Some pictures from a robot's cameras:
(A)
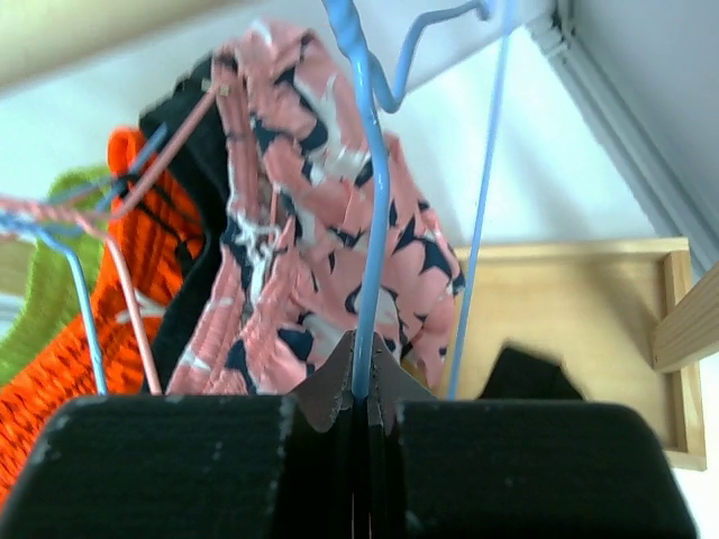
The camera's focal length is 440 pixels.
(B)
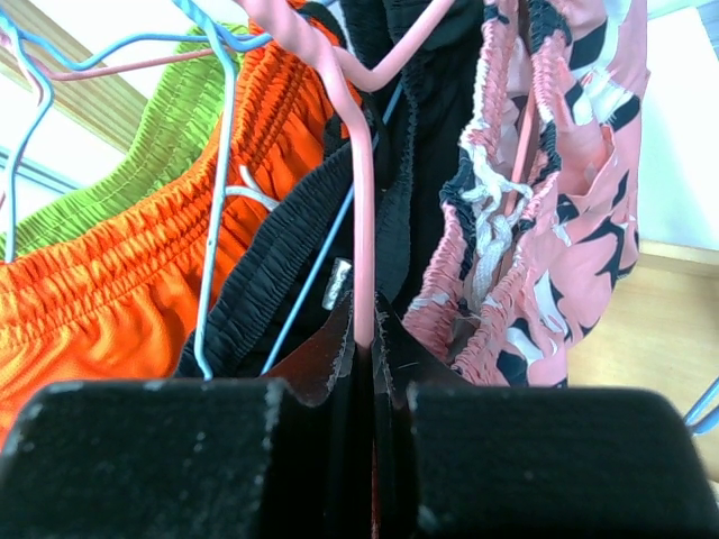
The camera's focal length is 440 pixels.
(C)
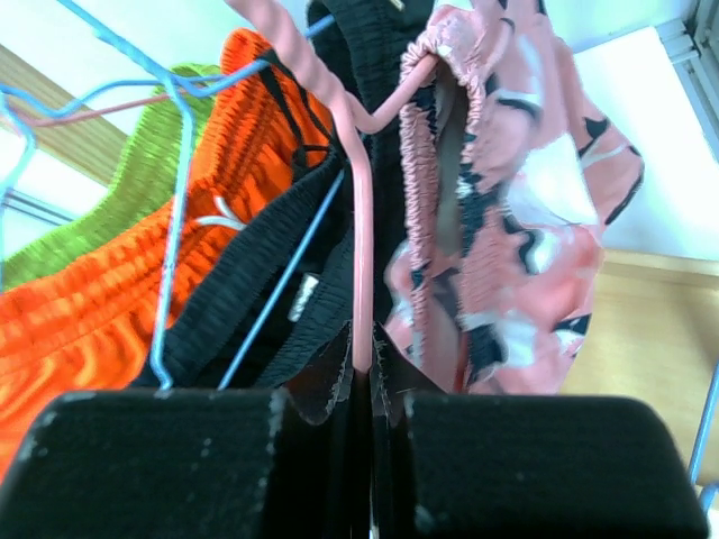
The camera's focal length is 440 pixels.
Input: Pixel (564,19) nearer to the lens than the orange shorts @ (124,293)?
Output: no
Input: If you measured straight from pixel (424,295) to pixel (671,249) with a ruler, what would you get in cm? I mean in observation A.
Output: 27.6 centimeters
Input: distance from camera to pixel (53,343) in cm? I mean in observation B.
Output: 25.0 centimeters
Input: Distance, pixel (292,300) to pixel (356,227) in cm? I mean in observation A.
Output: 11.8 centimeters
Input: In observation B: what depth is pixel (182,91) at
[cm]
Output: 32.6 centimeters
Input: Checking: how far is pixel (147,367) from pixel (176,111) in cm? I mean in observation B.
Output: 18.7 centimeters
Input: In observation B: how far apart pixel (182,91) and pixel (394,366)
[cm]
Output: 31.4 centimeters
